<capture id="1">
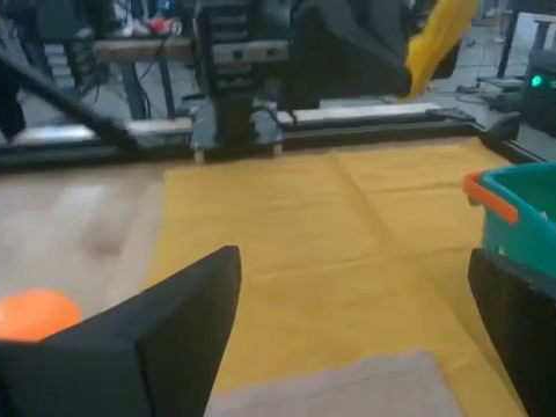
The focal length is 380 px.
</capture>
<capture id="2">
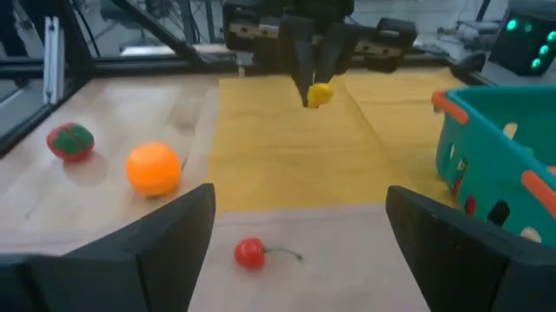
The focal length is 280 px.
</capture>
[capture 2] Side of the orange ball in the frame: left.
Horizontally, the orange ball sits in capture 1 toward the left.
